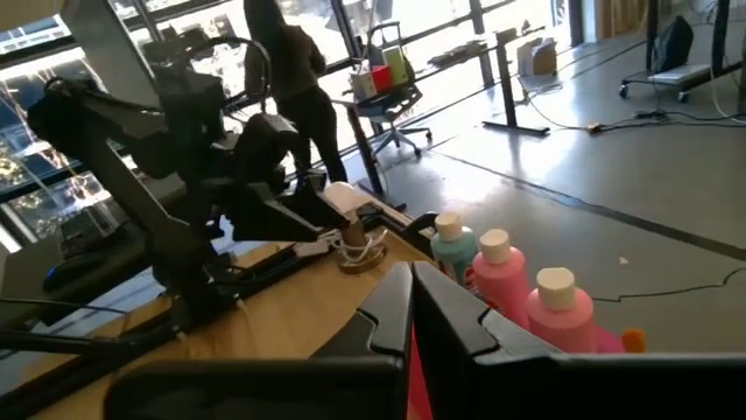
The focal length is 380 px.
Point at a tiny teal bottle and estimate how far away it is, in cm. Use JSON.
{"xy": [455, 246], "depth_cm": 40.3}
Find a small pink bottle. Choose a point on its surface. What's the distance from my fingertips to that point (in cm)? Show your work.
Where the fingertips would meet: pixel (417, 274), depth ≈ 10.9 cm
Small pink bottle: pixel (557, 303), depth ≈ 28.0 cm
Forward = object depth - fingertip depth = 28.0 - 10.9 = 17.1 cm
Right of the fingertips ≈ 12.1 cm
Down from the fingertips ≈ 5.2 cm
Total distance = √(forward² + right² + down²) = √(17.1² + 12.1² + 5.2²) = 21.6 cm
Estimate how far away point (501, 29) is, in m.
2.665
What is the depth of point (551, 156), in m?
2.629
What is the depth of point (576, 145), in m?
2.647
